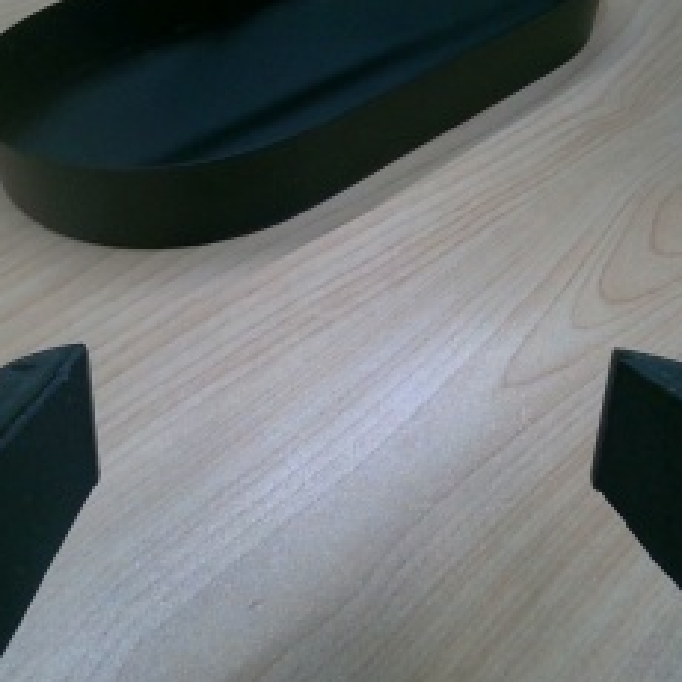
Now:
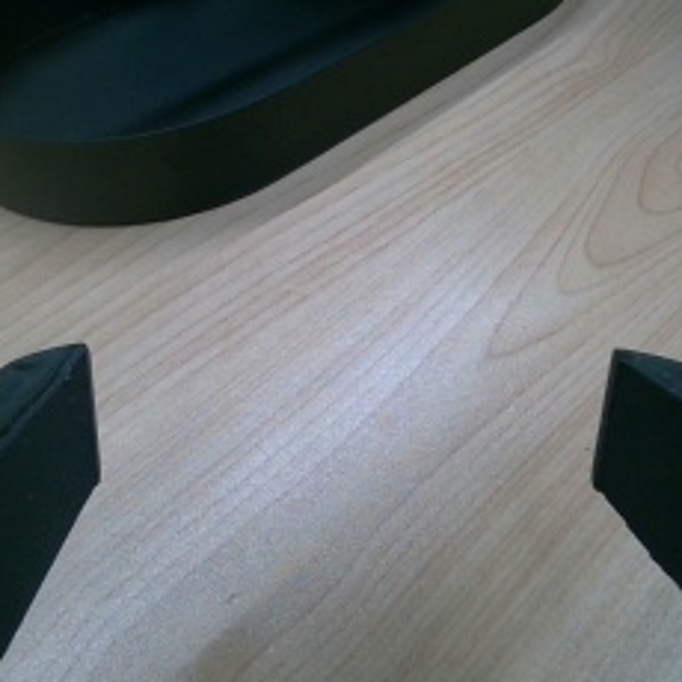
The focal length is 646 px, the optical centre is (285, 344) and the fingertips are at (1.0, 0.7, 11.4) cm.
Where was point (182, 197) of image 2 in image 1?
[214, 223]
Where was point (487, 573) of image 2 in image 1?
[499, 591]
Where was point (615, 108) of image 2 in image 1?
[630, 153]
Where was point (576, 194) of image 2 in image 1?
[591, 234]
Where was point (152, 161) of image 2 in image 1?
[186, 189]
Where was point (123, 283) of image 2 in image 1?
[156, 302]
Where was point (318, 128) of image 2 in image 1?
[346, 163]
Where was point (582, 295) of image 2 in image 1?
[595, 330]
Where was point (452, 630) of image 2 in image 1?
[464, 642]
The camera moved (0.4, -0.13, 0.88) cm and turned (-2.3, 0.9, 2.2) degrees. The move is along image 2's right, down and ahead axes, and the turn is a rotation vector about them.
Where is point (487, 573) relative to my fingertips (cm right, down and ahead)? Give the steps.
Same point in image 1: (499, 591)
Lens distortion: small
Without the rotation = (499, 591) rotated by (2.3, -0.9, -2.2) degrees = (494, 553)
Shift in y = 553 - 573 = -20 px
Pixels from centre = 553 - 344 = 209 px
Depth = (focal length * move down - pixels from centre * move ahead) / shift = (646 * (-0.13) - 209 * 0.88) / (-20) = (-83.98 - 183.92) / (-20) = -267.9 / (-20) = 13.4 cm
Right of the camera = (x - centre x) * depth / focal length = (487 - 285) * 13.4 / 646 = 4.2 cm
Down from the camera = (y - centre y) * depth / focal length = (573 - 344) * 13.4 / 646 = 4.8 cm
Offset = (right, down, depth) - fingertips = (4.2, 4.8, 13.4) - (1.0, 0.7, 11.4) = (3.2, 4.1, 2.0) cm
Between the fingers? no
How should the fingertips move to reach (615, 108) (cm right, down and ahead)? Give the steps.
Same point in image 1: (630, 153)
Lens distortion: small
Without the rotation = (630, 153) rotated by (2.3, -0.9, -2.2) degrees = (613, 113)
Shift in y = 113 - 108 = 5 px, too small to triangulate
Estimated depth ≈ 22.3 cm
Right of the camera = (x - centre x) * depth / focal length = (615 - 285) * 22.3 / 646 = 11.4 cm
Down from the camera = (y - centre y) * depth / focal length = (108 - 344) * 22.3 / 646 = -8.1 cm
Offset = (right, down, depth) - fingertips = (11.4, -8.1, 22.3) - (1.0, 0.7, 11.4) = (10.4, -8.8, 10.9) cm
Between the fingers? no
